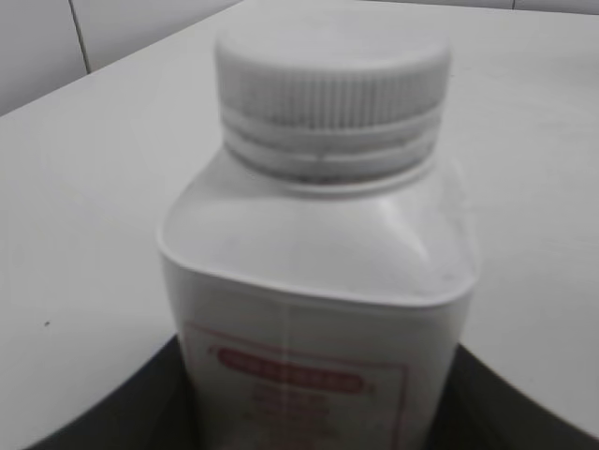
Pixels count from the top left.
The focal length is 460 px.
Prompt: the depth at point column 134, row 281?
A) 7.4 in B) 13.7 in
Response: A) 7.4 in

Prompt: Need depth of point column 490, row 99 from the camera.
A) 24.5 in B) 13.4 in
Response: B) 13.4 in

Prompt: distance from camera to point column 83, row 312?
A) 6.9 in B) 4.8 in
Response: A) 6.9 in

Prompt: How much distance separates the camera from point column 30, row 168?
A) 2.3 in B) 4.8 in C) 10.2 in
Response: C) 10.2 in

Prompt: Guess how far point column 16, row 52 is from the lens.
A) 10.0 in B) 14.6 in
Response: B) 14.6 in

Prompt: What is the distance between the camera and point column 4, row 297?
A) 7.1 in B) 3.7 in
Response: A) 7.1 in

